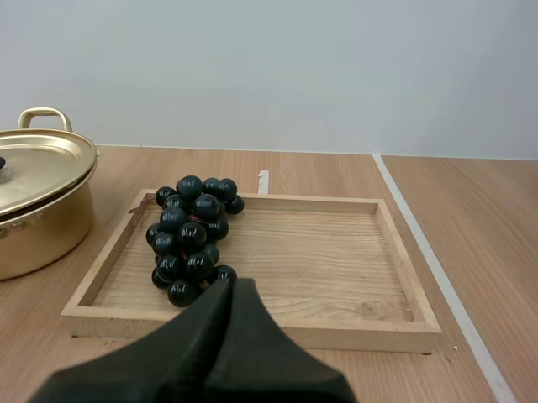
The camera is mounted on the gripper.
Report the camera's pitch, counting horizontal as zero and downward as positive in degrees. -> 35
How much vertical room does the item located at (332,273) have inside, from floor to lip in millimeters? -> 16
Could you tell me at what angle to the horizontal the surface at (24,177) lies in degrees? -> 7
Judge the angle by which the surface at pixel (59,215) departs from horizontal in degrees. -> 73
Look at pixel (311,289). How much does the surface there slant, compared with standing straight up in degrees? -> 89
